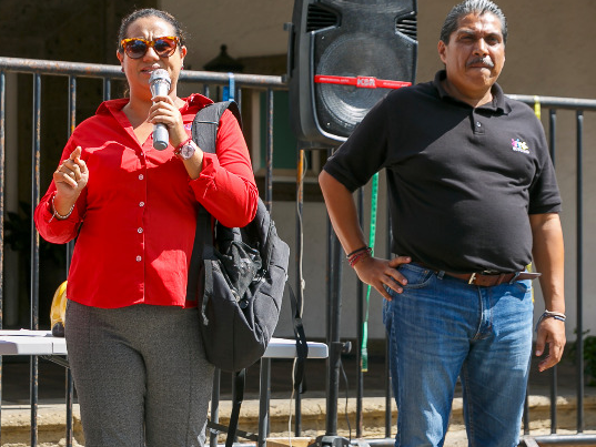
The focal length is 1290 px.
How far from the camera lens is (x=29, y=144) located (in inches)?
454

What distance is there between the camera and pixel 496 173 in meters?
4.15

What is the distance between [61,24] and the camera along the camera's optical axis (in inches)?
441

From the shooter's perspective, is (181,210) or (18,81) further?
(18,81)

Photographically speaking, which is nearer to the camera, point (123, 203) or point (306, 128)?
point (123, 203)

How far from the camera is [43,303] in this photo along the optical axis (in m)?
12.6

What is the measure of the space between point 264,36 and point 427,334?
25.6 ft

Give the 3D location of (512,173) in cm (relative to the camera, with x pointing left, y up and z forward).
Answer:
(-67, 16, 419)

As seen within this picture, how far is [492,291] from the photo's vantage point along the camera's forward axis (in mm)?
4128

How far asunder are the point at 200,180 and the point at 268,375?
6.11 ft

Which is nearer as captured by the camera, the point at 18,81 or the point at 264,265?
the point at 264,265

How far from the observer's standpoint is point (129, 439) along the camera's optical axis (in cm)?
360

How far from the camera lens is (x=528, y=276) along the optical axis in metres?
4.22

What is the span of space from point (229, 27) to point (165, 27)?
780 cm

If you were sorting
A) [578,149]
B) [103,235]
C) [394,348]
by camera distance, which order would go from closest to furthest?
[103,235]
[394,348]
[578,149]

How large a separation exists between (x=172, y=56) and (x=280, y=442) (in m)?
2.89

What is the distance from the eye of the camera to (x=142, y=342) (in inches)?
142

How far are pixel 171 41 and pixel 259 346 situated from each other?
91 cm

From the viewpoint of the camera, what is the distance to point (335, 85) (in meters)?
4.96

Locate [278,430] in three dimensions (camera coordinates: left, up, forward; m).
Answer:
(0.12, -1.18, 7.38)

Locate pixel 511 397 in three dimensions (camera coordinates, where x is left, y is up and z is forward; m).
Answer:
(-0.66, -0.55, 4.14)

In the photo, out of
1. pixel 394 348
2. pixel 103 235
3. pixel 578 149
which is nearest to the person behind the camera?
pixel 103 235

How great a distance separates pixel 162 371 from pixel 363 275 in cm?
89
